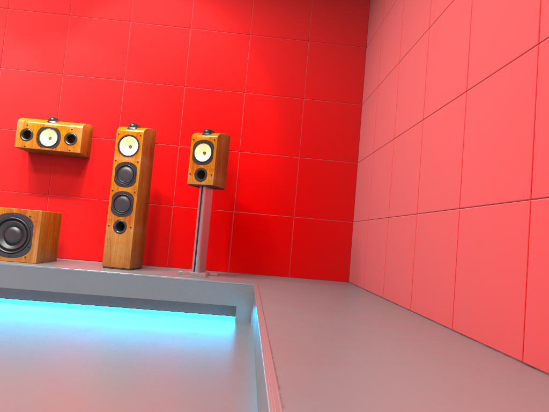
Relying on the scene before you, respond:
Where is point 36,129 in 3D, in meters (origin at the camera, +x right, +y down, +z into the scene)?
(-1.82, -0.59, 3.64)

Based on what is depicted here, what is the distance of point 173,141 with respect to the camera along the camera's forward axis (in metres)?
3.93

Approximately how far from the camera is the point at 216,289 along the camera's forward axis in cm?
310

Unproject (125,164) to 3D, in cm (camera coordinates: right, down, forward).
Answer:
(-105, -29, 337)

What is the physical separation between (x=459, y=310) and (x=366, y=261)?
151 centimetres

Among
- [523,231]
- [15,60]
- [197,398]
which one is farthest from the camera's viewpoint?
[15,60]

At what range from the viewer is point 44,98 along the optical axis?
3889 millimetres

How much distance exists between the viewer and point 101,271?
3.06 meters

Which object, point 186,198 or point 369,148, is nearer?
point 369,148

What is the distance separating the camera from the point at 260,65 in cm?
401

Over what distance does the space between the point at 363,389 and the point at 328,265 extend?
2903 millimetres

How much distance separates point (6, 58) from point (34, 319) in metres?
2.40

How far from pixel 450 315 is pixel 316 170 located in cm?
218

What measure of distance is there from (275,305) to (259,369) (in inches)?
33.9

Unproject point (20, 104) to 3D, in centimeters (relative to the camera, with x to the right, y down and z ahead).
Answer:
(-207, -82, 388)

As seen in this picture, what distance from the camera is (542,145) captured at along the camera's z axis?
1.44 metres

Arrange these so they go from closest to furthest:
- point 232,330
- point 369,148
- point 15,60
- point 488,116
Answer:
point 488,116 < point 232,330 < point 369,148 < point 15,60

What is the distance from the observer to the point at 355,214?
3925mm

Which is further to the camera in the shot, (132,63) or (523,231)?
(132,63)

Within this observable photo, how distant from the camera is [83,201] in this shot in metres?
3.86

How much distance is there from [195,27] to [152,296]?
228cm

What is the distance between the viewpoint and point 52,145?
11.9 ft
